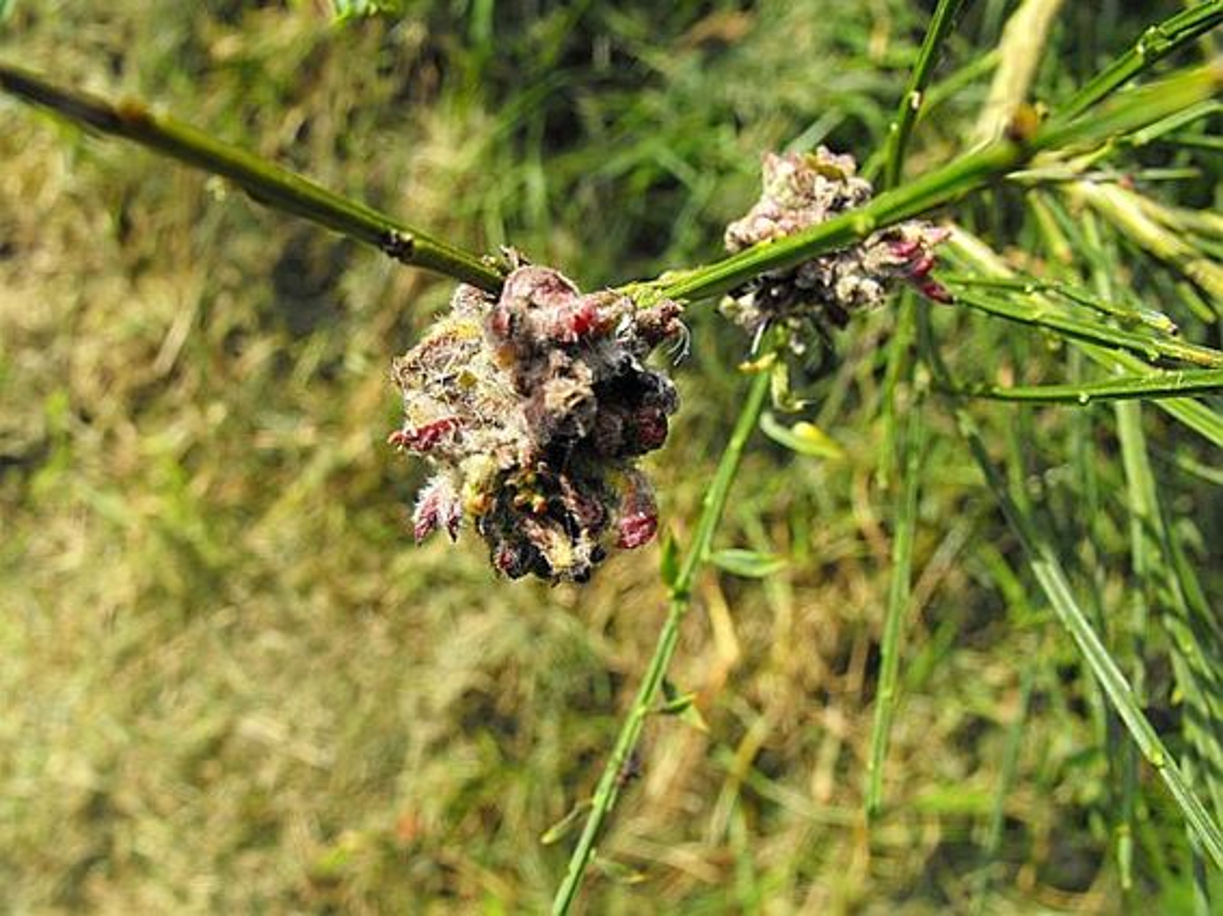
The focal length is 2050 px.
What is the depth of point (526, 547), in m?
0.127
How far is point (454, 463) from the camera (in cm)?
12.5
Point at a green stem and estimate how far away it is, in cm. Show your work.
Pixel: (902, 564)
Edges: (876, 815), (910, 297)
Apparent size = √((910 - 876)² + (815 - 297)²) = 519 px
True size ≈ 4.5 cm
Depth = focal length · true size / apparent size = 2050 · 4.5 / 519 = 17.8 cm
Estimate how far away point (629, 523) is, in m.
0.127
